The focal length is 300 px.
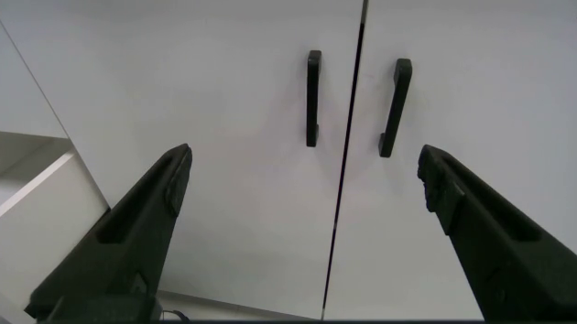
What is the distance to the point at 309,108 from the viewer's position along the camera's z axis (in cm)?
30.9

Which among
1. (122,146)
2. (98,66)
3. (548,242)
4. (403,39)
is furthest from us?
(122,146)

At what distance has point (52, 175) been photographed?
1.440 feet

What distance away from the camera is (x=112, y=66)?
34.3 centimetres

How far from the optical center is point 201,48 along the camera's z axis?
1.019 ft

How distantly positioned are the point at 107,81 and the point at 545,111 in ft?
1.585

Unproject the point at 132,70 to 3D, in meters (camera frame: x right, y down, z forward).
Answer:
(-0.180, -0.105, 0.343)

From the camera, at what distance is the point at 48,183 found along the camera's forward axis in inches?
17.11

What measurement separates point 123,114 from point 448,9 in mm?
384

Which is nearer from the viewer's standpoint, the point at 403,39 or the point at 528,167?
the point at 403,39

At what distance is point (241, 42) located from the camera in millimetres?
300

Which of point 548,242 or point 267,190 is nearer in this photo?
point 548,242

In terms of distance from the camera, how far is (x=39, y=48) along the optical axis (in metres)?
0.343

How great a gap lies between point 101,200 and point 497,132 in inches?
24.32

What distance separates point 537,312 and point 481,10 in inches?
10.46

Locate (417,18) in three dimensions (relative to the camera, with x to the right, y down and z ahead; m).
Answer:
(0.113, -0.126, 0.262)

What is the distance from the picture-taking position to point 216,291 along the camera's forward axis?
693 mm

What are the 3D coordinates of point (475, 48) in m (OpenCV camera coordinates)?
(0.170, -0.104, 0.271)

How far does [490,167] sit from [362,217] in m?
0.179

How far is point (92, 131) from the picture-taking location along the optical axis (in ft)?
1.369

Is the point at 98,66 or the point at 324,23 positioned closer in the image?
the point at 324,23

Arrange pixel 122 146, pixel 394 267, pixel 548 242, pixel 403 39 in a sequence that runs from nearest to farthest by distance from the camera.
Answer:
pixel 548 242 → pixel 403 39 → pixel 122 146 → pixel 394 267

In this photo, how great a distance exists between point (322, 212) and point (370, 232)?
0.286ft
